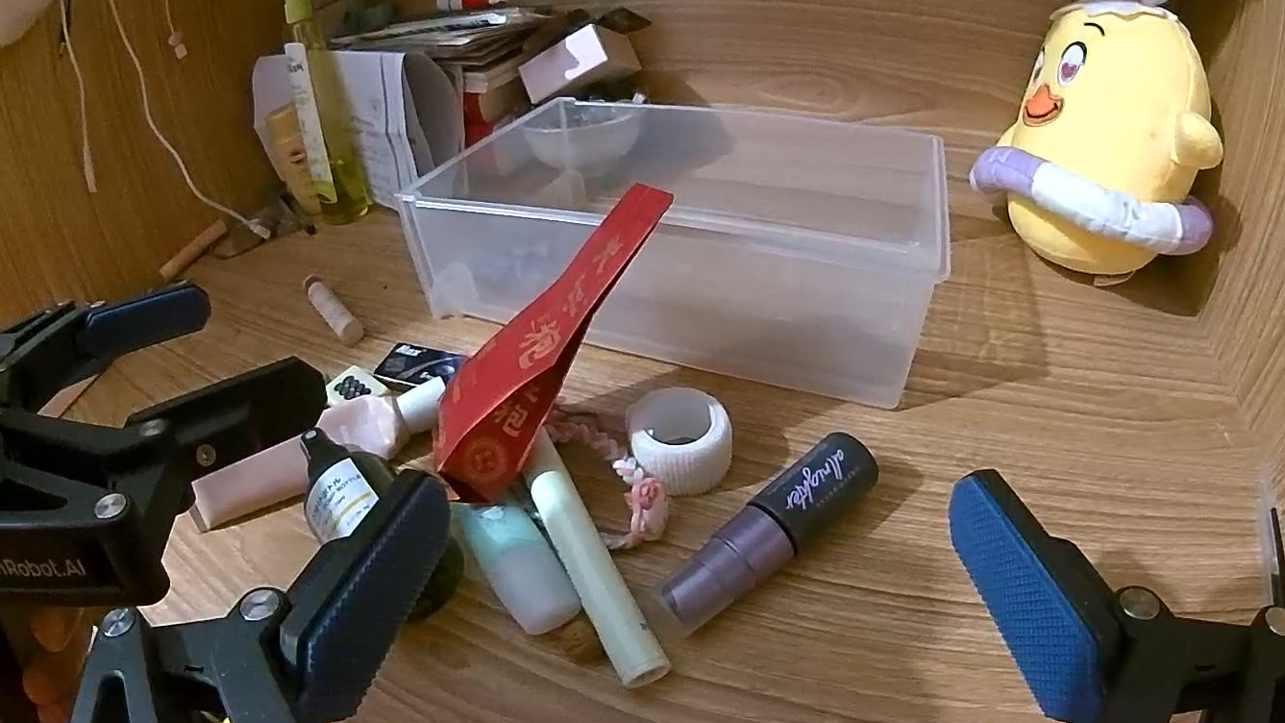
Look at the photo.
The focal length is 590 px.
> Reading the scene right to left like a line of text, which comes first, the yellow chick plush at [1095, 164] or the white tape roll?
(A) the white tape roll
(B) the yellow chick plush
B
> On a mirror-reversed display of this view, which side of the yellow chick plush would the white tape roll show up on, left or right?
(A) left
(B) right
B
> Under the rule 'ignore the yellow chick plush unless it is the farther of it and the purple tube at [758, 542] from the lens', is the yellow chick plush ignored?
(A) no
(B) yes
A
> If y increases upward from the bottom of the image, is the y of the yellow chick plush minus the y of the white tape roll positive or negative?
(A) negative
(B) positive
B
